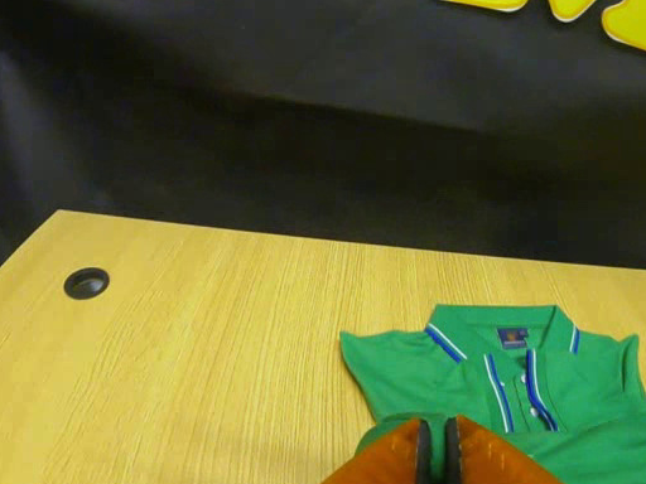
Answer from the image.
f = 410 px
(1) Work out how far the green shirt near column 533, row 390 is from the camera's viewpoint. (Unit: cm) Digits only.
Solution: 29.5
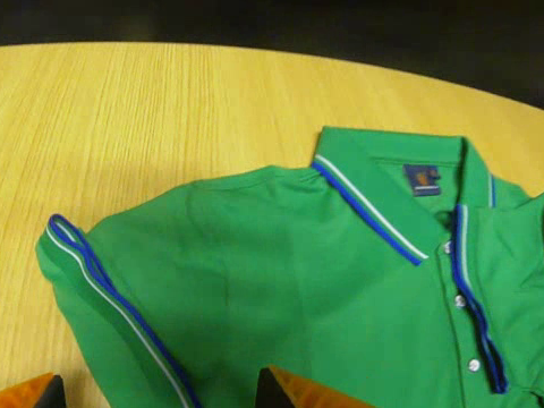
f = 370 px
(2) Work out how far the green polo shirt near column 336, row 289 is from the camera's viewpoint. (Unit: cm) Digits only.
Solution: 20.9
